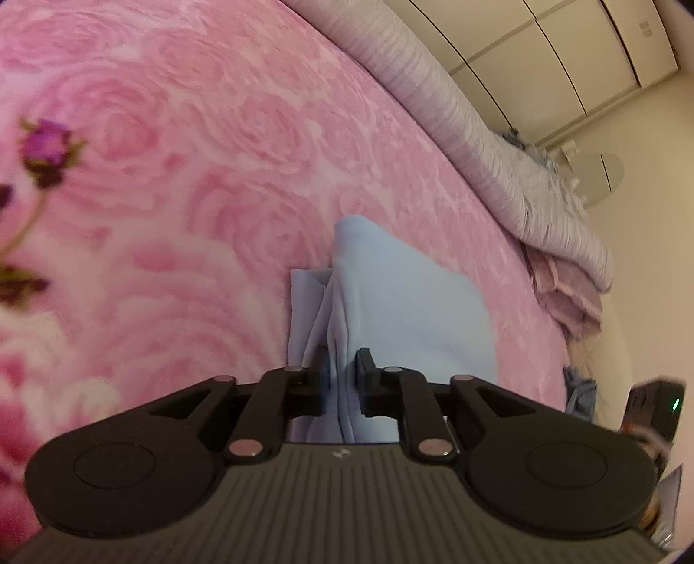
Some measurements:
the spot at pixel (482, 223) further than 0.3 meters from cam Yep
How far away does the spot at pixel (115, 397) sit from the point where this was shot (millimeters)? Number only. 97
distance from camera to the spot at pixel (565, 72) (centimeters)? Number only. 133.6
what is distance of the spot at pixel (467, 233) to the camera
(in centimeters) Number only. 56.7
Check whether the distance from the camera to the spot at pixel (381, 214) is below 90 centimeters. Yep
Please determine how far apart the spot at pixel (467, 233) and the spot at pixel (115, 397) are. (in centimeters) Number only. 58.7
